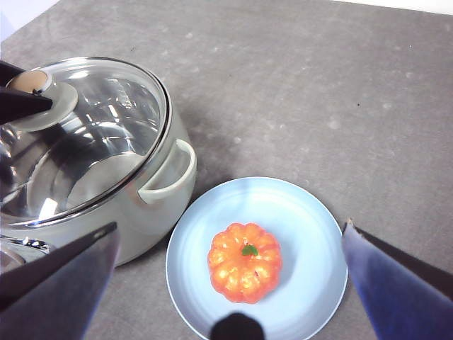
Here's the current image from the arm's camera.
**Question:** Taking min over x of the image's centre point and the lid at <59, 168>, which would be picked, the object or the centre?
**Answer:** The object

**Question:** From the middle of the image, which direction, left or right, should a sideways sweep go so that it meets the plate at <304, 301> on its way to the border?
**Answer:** Right

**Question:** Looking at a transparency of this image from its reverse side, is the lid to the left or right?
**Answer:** Right

